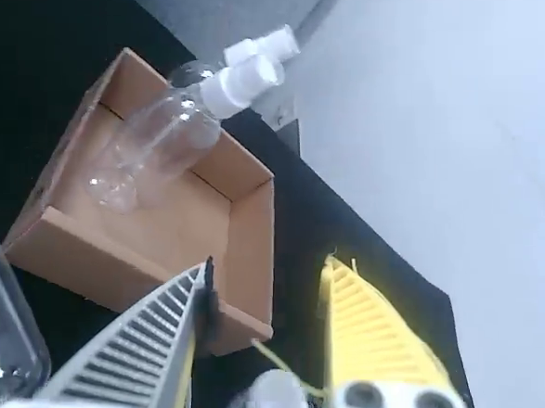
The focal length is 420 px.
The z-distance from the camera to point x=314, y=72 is one hundred seventeen centimetres.
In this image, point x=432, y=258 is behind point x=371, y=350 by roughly seventy centimetres.
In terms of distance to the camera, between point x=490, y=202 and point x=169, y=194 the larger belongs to point x=490, y=202.
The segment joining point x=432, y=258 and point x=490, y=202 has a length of fourteen centimetres.
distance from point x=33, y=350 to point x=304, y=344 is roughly twenty-six centimetres
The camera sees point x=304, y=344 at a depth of thirty-nine centimetres.
